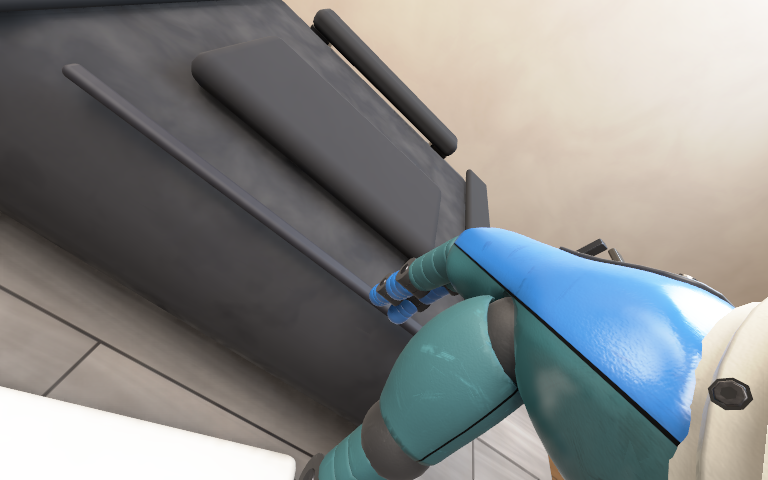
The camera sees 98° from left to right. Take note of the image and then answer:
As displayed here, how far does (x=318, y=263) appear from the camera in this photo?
0.240m

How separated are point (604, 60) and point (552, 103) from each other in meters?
0.211

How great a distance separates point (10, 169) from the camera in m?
0.202

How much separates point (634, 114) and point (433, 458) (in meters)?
1.682

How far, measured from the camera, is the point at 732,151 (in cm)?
133.9

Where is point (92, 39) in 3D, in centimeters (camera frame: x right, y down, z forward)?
(-19.7, -13.6, 22.6)

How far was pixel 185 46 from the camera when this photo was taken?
0.285 metres

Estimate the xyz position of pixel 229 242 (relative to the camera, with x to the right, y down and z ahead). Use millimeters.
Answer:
(-108, 2, 233)

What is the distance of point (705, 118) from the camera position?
129.2 cm

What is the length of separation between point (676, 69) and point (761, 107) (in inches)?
13.98

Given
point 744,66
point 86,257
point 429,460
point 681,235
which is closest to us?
point 429,460

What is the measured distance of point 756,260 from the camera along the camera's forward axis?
158.7 centimetres

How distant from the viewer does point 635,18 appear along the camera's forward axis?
45.64 inches

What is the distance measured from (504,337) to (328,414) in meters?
0.331

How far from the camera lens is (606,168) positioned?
147.4 centimetres

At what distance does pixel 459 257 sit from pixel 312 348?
180 millimetres

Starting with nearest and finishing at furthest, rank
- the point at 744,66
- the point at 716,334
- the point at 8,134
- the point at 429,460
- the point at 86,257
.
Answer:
the point at 716,334 < the point at 429,460 < the point at 8,134 < the point at 86,257 < the point at 744,66

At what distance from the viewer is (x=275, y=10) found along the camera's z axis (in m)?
0.446

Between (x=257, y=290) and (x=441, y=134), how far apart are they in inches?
16.63

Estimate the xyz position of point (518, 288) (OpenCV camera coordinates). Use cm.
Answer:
(3.3, 1.2, 8.2)

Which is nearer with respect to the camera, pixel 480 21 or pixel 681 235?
pixel 480 21

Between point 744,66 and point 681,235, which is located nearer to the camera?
point 744,66

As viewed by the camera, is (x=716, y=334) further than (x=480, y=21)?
No
